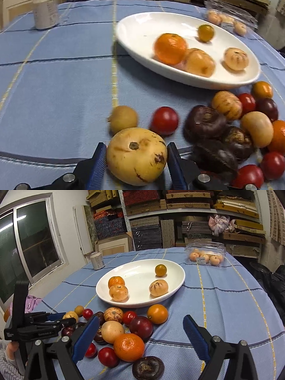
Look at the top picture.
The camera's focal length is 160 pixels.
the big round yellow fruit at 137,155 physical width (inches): 1.7
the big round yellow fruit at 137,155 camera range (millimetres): 105
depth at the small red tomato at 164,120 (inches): 5.8
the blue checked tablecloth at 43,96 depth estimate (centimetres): 18.0
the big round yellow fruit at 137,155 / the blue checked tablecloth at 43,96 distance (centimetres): 14.5
